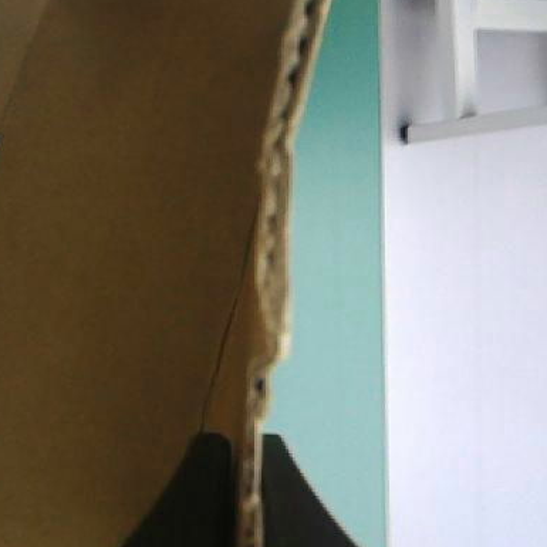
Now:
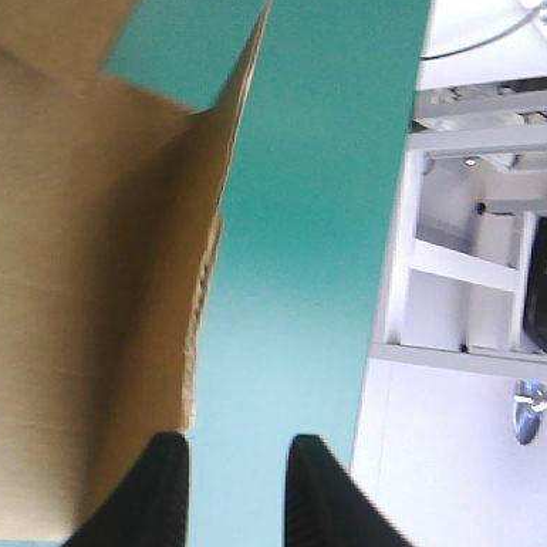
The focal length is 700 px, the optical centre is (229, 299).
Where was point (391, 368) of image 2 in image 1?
[473, 145]
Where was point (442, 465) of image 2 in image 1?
[546, 237]
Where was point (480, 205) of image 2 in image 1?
out of view
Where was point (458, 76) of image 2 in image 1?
out of view
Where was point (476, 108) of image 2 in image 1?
out of view
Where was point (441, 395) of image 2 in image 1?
[535, 165]
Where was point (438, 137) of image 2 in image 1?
out of view
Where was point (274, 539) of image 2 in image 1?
[306, 254]
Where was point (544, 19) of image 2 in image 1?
out of view
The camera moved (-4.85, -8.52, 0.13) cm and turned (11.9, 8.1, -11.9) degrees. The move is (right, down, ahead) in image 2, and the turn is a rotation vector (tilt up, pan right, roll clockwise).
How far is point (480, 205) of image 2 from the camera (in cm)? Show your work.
In image 1: out of view, so can't triangulate
Estimated depth ≈ 230.1 cm
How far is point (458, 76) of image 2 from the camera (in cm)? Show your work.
In image 1: out of view, so can't triangulate
Estimated depth ≈ 153.5 cm
